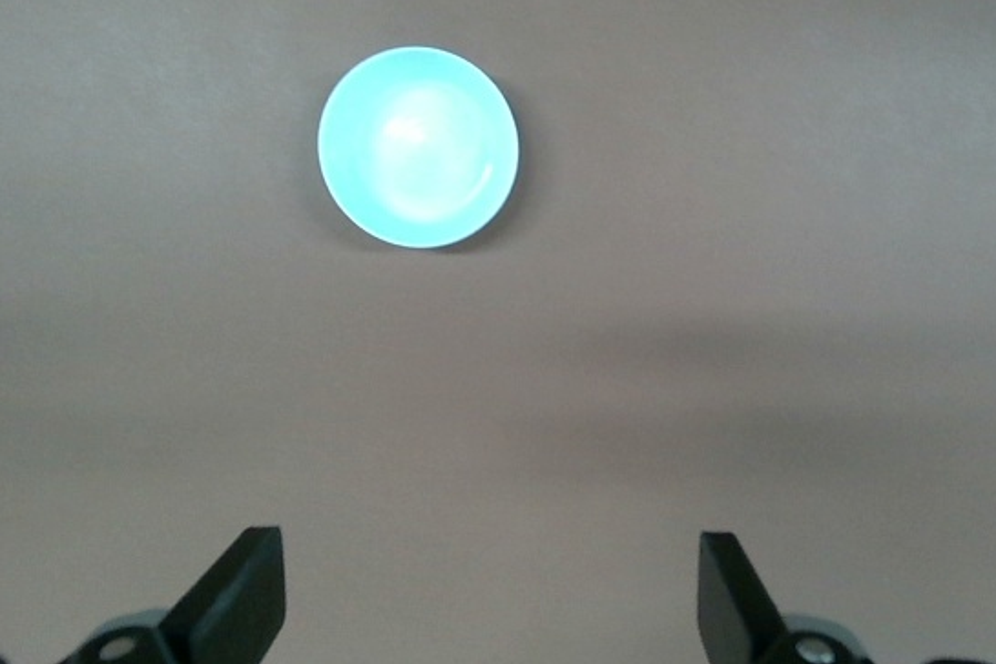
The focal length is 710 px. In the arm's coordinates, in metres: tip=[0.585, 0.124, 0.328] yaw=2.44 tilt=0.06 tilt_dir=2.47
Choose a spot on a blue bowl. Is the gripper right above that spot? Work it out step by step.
Blue bowl: pixel (416, 137)
Where the gripper would land: (497, 322)
Offset right in the picture: about -0.051 m
Offset up in the picture: about 0.126 m
Picture right, in the arm's axes = (cos(yaw), sin(yaw)) = (cos(2.44), sin(2.44)) = (-0.764, 0.645)
Picture up, in the arm's axes = (-sin(yaw), cos(yaw)) = (-0.645, -0.764)
Move = offset right * picture right + offset up * picture up = -0.051 * (-0.764, 0.645) + 0.126 * (-0.645, -0.764) = (-0.042, -0.129) m
Goal = tip + move = (0.585, 0.124) + (-0.042, -0.129) = (0.543, -0.005) m
Length of the move = sqrt((-0.042)^2 + (-0.129)^2) = 0.136 m
Lined up (within 0.02 m)? 0.136 >= 0.02, so no
